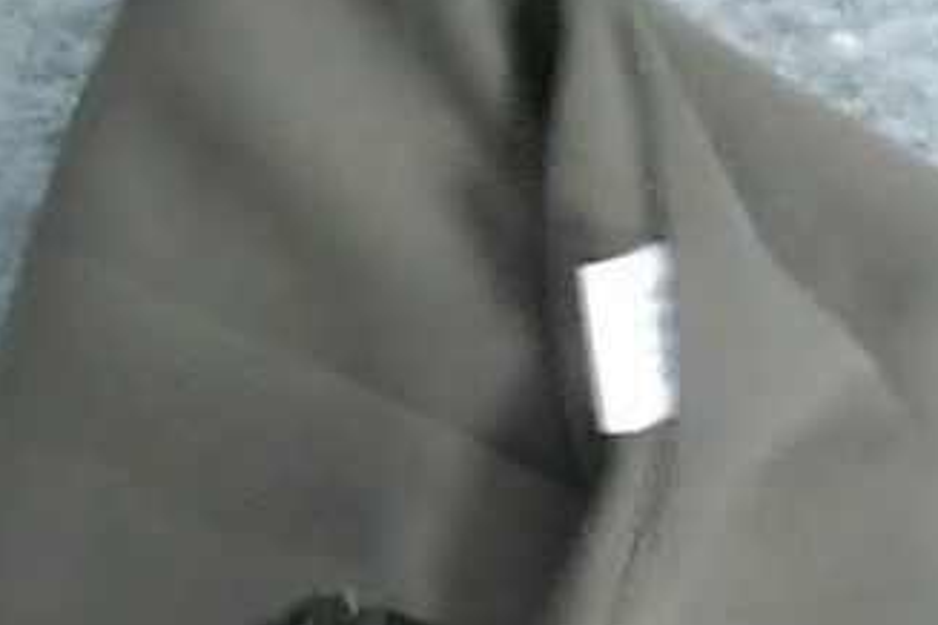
Please, the length of the small white tag near x=626, y=293?
1) 0.031 m
2) 0.019 m
2) 0.019 m
distance camera the small white tag near x=626, y=293
1) 0.061 m
2) 0.216 m
3) 0.093 m
4) 0.141 m
4) 0.141 m
